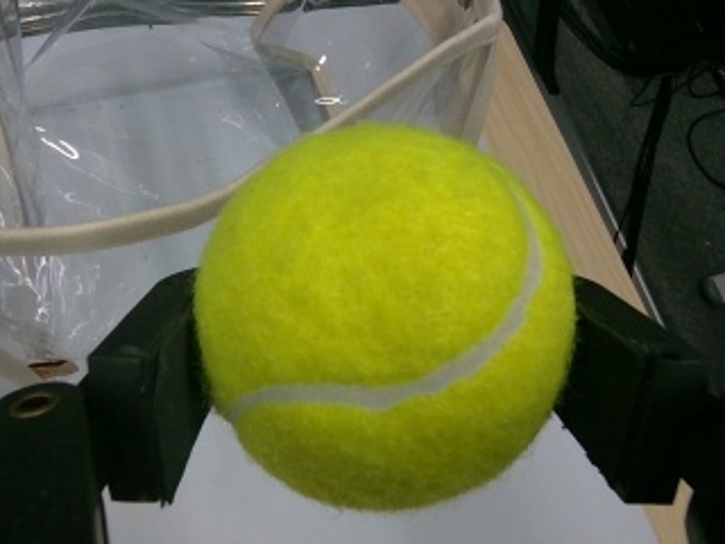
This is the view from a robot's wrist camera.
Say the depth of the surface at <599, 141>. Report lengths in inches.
It's roughly 52.7 inches from the lens.
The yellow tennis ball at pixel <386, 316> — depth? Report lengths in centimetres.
Estimated at 6.5 centimetres.
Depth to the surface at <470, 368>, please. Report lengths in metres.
0.066 metres from the camera.
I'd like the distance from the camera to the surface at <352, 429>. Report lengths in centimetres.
About 6.5 centimetres from the camera.
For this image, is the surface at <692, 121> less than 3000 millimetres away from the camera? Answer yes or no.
Yes
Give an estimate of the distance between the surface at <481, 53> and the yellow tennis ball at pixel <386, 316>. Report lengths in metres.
Roughly 0.173 metres in a straight line.
